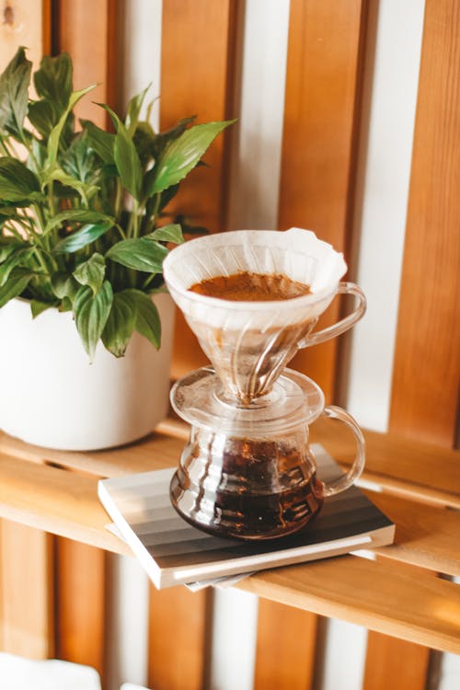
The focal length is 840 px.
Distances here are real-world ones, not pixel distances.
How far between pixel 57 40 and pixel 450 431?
2.34 ft

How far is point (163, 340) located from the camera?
1027 mm

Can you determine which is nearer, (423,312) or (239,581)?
(239,581)

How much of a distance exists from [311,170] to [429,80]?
171 mm

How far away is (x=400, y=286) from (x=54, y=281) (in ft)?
1.38

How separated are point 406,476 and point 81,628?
67 cm

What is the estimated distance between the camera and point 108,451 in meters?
1.03

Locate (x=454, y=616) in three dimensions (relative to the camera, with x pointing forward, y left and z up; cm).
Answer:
(81, -21, -26)

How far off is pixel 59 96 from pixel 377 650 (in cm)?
86

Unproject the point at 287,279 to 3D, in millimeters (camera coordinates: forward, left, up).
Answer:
(855, -58, 67)

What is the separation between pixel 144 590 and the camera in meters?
1.34

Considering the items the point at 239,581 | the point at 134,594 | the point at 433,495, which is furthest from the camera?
the point at 134,594

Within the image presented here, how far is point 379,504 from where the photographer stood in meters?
0.95

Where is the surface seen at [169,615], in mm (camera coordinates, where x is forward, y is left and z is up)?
(1317, 94, -423)

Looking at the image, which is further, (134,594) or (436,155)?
(134,594)

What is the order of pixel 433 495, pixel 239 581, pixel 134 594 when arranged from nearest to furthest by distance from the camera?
pixel 239 581
pixel 433 495
pixel 134 594

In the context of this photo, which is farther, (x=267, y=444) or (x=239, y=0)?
(x=239, y=0)

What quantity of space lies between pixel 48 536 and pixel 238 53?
77 centimetres

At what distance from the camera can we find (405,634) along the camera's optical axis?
0.79m

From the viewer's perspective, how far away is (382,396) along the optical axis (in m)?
1.12

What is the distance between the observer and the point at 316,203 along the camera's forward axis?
1037 mm

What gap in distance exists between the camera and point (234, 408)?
843mm

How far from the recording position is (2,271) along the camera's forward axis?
0.90 metres
